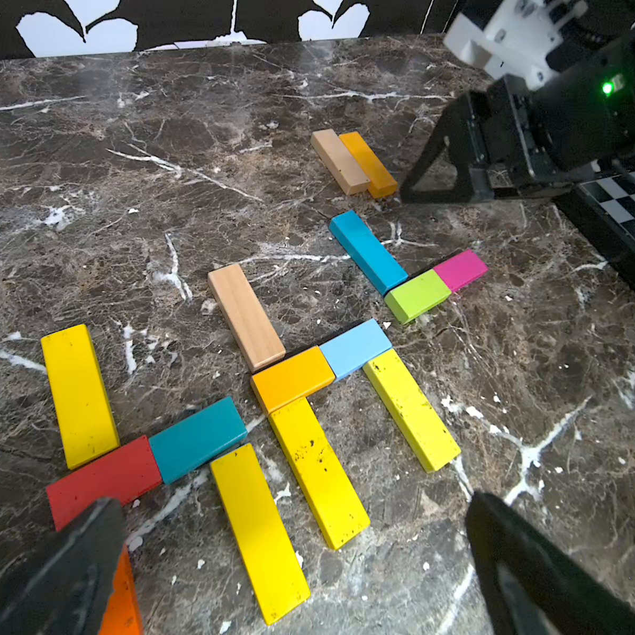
<question>In the gripper's own coordinates, how far up or down is the yellow block @ 275,576 from its approach axis? Give it in inches. Roughly is fine.</question>
<answer>Down by 6 inches.</answer>
<question>Tool tip moves 2.7 inches along its heading. Still short of the orange block @ 120,611 afterwards?</question>
<answer>No.</answer>
<question>What's the left-right separation from the fingertips to the orange block @ 120,611? Give it in inches. Roughly is fine.</question>
<answer>Left by 4 inches.</answer>
<question>Advance the TCP 5 inches along its approach direction: would it remain short of the pink block @ 462,270?</question>
<answer>Yes.</answer>
<question>The orange block @ 120,611: how far above or below the gripper axis, as the wrist camera sees it? Give it in inches. Roughly is fine.</question>
<answer>Down by 5 inches.</answer>
